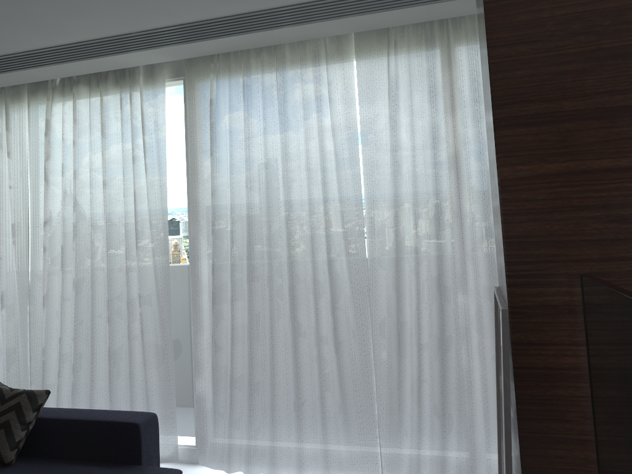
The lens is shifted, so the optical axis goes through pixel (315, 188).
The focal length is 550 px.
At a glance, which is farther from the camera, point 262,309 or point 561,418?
point 262,309

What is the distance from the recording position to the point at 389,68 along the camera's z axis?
122 inches

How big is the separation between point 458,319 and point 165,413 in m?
1.94

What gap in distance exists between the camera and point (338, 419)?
3.11 m

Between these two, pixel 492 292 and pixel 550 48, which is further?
pixel 492 292

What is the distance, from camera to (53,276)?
12.3 ft

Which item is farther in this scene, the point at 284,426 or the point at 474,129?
the point at 284,426

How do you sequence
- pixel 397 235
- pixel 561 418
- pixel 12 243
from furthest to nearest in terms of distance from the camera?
pixel 12 243
pixel 397 235
pixel 561 418

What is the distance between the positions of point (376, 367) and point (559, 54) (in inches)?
86.5

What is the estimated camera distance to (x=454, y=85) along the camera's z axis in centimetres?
303

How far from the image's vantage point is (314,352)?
317 centimetres

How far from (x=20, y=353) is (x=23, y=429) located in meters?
1.13

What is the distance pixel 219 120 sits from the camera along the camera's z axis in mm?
3383

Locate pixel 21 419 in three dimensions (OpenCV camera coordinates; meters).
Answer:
(-1.53, 1.21, 2.84)

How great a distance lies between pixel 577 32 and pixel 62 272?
3.50 m

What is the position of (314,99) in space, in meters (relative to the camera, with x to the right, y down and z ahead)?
(-0.01, -0.54, 3.27)

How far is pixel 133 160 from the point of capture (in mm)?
3574

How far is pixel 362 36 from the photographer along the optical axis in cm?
320

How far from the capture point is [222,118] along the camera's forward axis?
135 inches

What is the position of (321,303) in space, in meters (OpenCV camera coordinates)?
(0.03, 0.67, 3.16)

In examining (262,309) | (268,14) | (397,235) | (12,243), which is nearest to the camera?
(268,14)

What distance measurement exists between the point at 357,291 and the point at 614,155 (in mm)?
2007

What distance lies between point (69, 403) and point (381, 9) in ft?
10.6
